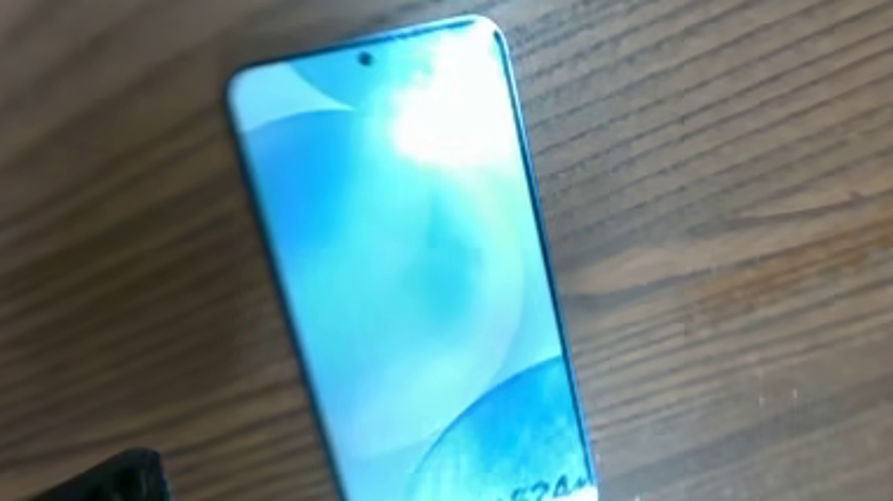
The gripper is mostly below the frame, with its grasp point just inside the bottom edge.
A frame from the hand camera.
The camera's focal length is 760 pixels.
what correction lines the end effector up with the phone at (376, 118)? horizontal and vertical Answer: Left by 0.042 m, up by 0.007 m.
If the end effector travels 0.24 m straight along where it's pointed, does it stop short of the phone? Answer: No.
